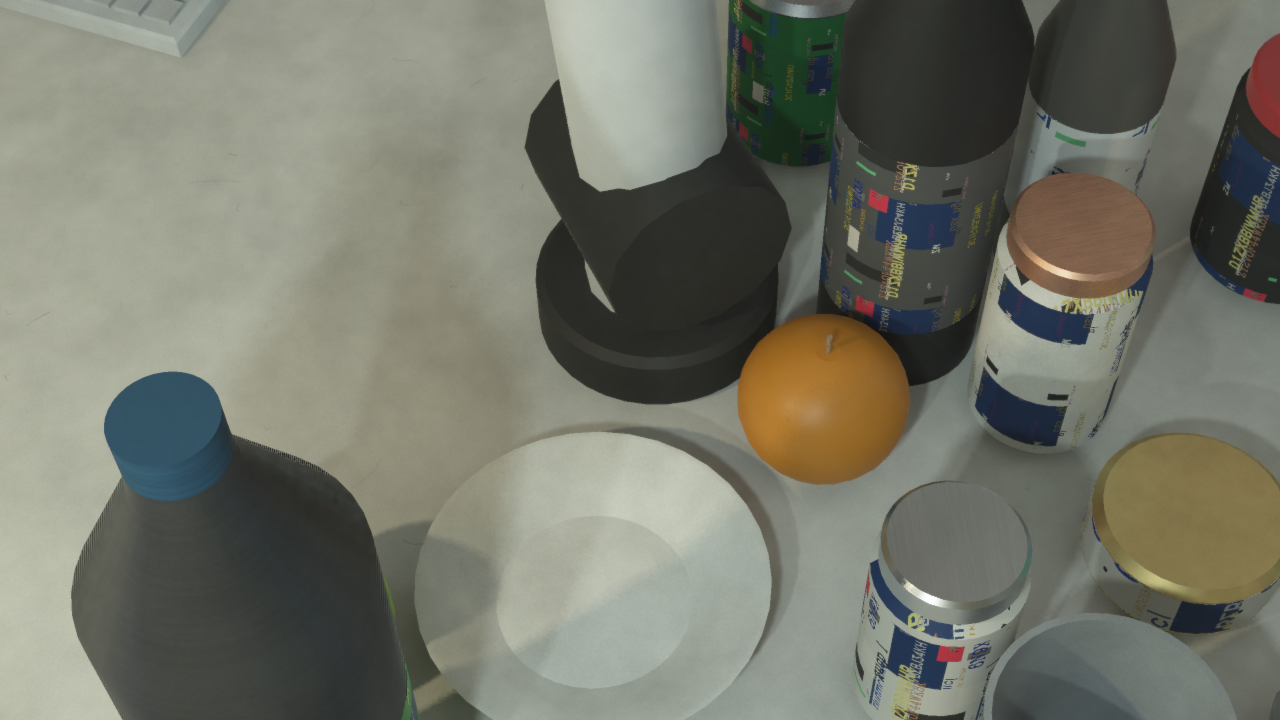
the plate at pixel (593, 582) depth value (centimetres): 78.8
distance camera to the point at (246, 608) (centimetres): 49.4
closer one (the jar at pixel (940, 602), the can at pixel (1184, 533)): jar
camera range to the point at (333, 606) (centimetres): 51.2
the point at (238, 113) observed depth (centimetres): 96.8
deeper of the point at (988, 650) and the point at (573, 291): point at (573, 291)
